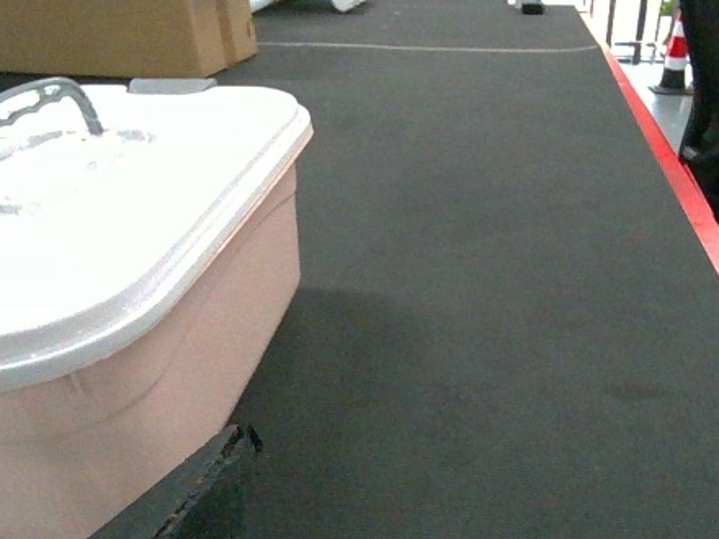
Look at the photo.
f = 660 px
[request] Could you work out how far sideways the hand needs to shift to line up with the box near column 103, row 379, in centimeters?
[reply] 15.3 left
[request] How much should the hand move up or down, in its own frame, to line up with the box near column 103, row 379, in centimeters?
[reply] 9.1 down
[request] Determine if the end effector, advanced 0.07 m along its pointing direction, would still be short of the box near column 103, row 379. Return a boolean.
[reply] true
